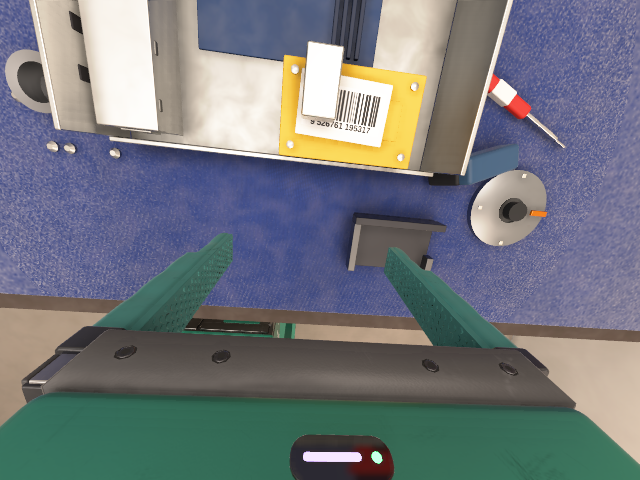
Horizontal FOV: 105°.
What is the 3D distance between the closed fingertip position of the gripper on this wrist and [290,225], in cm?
34.4

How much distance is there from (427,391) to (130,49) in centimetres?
51.3

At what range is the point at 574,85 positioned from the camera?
489 millimetres

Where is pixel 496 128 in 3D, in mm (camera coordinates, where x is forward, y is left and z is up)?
(505, -361, 228)

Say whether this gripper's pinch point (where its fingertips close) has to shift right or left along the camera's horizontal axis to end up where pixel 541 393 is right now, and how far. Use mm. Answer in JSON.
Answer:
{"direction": "right", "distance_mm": 66}

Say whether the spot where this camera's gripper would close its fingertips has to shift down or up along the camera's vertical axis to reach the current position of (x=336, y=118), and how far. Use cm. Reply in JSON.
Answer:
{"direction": "up", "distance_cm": 20.1}

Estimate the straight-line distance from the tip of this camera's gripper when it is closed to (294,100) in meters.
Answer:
0.28

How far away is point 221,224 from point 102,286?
1.037 feet

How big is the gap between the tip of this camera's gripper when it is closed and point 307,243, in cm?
35.2

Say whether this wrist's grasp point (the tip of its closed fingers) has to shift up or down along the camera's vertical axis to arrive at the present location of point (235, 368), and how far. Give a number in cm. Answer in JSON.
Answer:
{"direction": "down", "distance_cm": 2.1}

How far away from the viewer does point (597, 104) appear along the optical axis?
1.648ft

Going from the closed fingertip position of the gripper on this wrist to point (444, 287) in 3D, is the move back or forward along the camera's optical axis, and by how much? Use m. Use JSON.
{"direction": "back", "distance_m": 0.063}

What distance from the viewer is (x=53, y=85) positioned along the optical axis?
0.31 metres

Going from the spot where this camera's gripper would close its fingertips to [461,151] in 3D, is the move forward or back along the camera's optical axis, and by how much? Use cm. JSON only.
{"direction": "forward", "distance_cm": 17.0}

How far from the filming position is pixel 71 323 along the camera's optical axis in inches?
57.47

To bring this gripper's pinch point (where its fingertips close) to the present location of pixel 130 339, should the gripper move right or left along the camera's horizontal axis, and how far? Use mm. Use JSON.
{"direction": "left", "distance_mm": 45}

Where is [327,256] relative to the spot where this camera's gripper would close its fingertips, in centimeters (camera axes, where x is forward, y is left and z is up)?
(36.4, -2.5, -2.7)

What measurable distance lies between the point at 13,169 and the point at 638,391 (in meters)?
2.19

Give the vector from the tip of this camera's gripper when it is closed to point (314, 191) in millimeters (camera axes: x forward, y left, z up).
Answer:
(316, 4, 114)

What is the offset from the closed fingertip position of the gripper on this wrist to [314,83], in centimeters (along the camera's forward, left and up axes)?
(13.0, 0.0, 22.6)
